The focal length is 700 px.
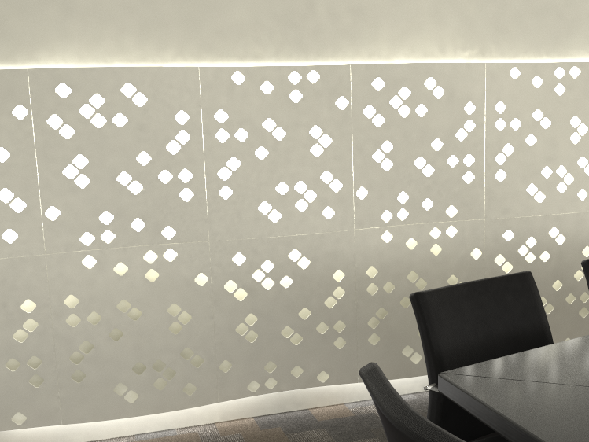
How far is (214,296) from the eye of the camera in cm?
270

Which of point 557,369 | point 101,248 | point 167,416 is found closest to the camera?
point 557,369

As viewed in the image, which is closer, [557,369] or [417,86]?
[557,369]

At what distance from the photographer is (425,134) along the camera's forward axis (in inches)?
113

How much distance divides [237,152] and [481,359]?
4.24 ft

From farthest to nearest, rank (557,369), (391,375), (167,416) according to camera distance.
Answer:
1. (391,375)
2. (167,416)
3. (557,369)

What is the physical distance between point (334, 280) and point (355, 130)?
608 millimetres

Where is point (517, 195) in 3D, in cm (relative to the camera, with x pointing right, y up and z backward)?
(96, 11, -302)

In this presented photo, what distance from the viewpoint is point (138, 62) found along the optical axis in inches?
102

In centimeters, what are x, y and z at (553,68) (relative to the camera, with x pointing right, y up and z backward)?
(111, 65, -304)

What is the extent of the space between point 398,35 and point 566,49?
0.80 meters

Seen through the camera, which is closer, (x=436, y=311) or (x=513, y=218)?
(x=436, y=311)

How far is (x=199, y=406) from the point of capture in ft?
8.91

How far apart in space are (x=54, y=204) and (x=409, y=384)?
167 centimetres

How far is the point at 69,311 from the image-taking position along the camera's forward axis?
2.55 meters

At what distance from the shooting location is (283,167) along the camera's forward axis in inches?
107

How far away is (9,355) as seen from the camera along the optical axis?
8.21ft

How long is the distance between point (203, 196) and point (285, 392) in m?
0.90

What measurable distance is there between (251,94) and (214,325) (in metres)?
0.90

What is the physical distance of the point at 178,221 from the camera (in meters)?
2.64

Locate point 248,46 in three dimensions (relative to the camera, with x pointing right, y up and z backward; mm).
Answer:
(-178, 665, -2694)

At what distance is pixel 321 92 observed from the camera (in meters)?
2.74

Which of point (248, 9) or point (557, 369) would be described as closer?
point (557, 369)
